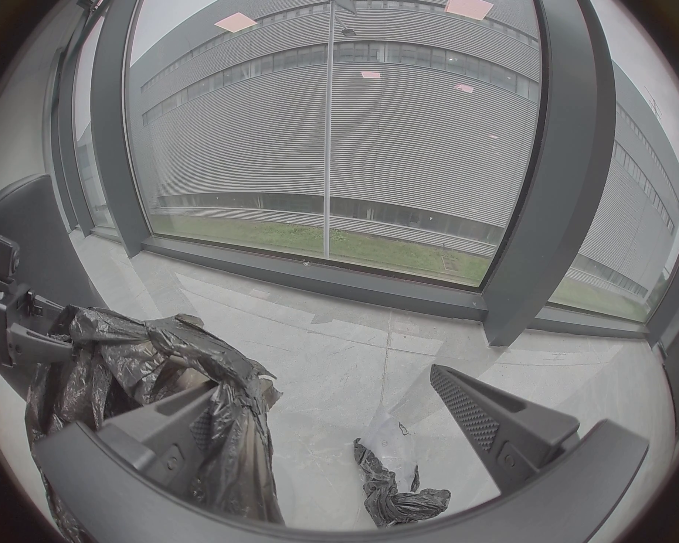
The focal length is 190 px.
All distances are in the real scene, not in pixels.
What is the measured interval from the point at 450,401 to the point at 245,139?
0.608 m

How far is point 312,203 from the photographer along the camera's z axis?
1.554 ft

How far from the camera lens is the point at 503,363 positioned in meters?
0.338

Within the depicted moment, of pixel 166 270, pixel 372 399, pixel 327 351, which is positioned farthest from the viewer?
pixel 166 270

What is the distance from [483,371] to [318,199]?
1.839 ft

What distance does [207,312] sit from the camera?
441mm

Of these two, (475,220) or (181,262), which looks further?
(181,262)

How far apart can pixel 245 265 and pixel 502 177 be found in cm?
71.2

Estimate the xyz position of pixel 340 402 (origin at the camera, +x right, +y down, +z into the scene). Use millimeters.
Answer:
(2, 230, 298)

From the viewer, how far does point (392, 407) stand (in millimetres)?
289

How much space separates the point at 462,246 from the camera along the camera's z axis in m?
0.433

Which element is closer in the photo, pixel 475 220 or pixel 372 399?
pixel 372 399

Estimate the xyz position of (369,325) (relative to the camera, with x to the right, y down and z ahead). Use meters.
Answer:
(0.070, 0.127, 0.440)

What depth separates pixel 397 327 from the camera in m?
0.436

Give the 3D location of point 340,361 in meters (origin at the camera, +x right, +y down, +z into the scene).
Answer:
(0.002, 0.181, 0.364)

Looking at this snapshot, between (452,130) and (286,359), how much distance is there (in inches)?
22.92

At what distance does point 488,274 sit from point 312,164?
0.537m

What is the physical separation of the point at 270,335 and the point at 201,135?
60.9 cm

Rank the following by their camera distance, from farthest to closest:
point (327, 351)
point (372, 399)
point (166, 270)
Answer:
point (166, 270)
point (327, 351)
point (372, 399)

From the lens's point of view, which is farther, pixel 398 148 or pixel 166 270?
pixel 166 270

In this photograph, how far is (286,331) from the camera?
16.42 inches

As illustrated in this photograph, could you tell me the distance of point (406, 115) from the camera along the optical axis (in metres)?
0.313

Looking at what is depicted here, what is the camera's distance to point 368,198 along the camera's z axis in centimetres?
43.3
